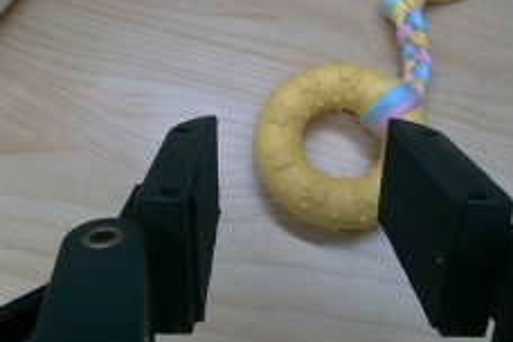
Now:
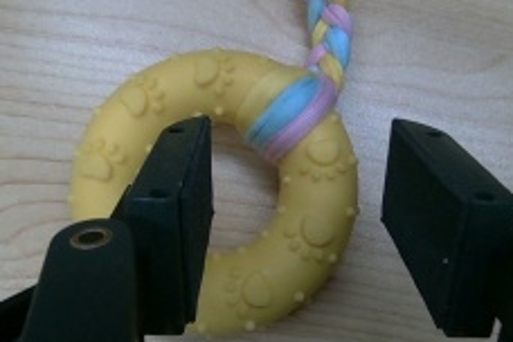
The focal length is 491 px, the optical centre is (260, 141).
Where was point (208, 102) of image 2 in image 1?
[344, 91]
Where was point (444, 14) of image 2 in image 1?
[488, 68]
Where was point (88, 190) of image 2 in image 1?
[271, 129]
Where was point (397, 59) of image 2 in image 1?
[456, 91]
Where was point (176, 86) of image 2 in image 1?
[328, 79]
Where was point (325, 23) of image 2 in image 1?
[414, 60]
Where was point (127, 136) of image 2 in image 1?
[296, 103]
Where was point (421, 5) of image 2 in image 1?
[473, 61]
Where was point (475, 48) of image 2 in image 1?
[507, 90]
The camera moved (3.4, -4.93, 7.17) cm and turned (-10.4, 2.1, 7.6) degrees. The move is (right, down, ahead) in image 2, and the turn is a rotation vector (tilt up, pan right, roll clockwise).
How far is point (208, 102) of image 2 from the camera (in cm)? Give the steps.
Match in image 1: (344, 91)
Lens distortion: small
With the camera's turn undone = (344, 91) rotated by (10.4, -2.1, -7.6) degrees = (315, -11)
Parallax in y = -11 − 102 = -113 px
Pixels from centre = -11 − 141 = -152 px
Depth = (focal length × move down − pixels from centre × move ahead) ÷ parallax = (491 × (-4.93) − (-152) × 7.17) ÷ (-113) = (-2420.63 − (-1089.84)) ÷ (-113) = -1330.79 ÷ (-113) = 11.8 cm
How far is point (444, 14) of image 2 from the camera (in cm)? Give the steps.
Match in image 1: (488, 68)
Lens distortion: small
With the camera's turn undone = (488, 68) rotated by (10.4, -2.1, -7.6) degrees = (459, -54)
Parallax in y = -54 − 14 = -68 px
Pixels from centre = -54 − 141 = -195 px
Depth = (focal length × move down − pixels from centre × move ahead) ÷ parallax = (491 × (-4.93) − (-195) × 7.17) ÷ (-68) = (-2420.63 − (-1398.15)) ÷ (-68) = -1022.48 ÷ (-68) = 15.0 cm
